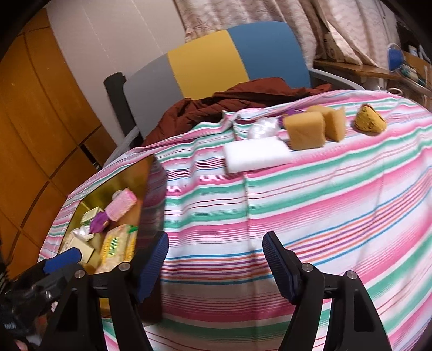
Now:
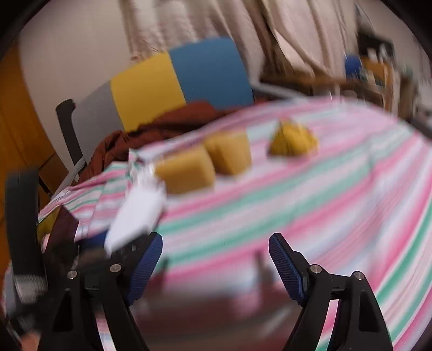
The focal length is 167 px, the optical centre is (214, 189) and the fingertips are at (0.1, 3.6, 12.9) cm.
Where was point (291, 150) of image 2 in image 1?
[372, 127]
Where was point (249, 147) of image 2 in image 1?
[345, 119]
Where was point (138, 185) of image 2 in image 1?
[255, 136]
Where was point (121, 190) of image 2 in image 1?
[225, 143]
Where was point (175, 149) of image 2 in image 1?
[278, 112]
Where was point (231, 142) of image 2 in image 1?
[337, 111]
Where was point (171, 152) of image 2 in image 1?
[275, 114]
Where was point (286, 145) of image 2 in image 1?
[369, 122]
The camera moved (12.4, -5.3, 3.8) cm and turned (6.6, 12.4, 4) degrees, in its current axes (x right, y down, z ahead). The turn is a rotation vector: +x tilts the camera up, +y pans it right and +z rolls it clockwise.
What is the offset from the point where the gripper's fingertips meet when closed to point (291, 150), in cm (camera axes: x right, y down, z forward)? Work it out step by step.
In image 1: (372, 127)
Lens distortion: too large to triangulate
Depth by eye ~ 21.4 cm
Right of the camera ~ 10.9 cm
Down from the camera ~ -5.5 cm
From the fingertips = (right, down, depth) - fingertips = (10.9, -5.5, 21.4) - (0.1, 3.6, 12.9) = (10.8, -9.1, 8.5) cm
If I closed now, would that point be between the fingertips? no
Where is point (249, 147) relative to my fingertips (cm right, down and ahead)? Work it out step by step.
In image 1: (345, 119)
Lens distortion: too large to triangulate
Depth by eye ~ 23.0 cm
Right of the camera = (x - centre x) * depth / focal length = (249 - 214) * 23.0 / 167 = 4.8 cm
Down from the camera = (y - centre y) * depth / focal length = (147 - 189) * 23.0 / 167 = -5.8 cm
From the fingertips = (right, down, depth) - fingertips = (4.8, -5.8, 23.0) - (0.1, 3.6, 12.9) = (4.7, -9.4, 10.1) cm
If I closed now, would that point be between the fingertips? no
